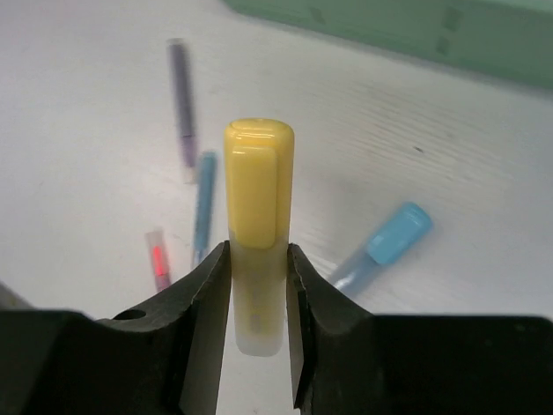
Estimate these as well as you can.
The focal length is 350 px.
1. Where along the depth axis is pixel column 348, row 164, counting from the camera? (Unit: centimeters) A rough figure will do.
approx. 26 centimeters
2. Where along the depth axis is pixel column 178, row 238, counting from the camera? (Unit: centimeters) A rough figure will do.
approx. 31 centimeters
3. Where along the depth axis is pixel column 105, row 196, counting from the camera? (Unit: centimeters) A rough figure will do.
approx. 34 centimeters
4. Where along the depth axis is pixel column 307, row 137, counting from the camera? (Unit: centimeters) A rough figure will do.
approx. 26 centimeters
